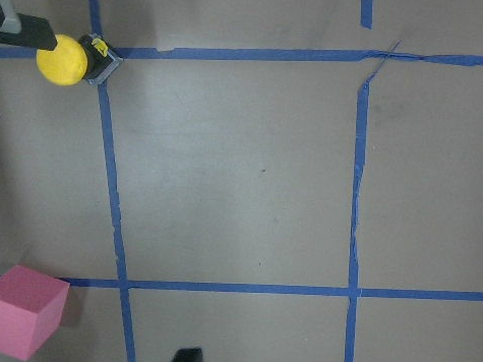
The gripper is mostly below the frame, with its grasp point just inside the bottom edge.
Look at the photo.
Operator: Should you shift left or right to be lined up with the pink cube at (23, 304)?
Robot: Left.
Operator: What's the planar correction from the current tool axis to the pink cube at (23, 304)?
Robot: Left by 29.3 cm; down by 8.8 cm.
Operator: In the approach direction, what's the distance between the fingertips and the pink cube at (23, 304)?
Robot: 28.8 cm.
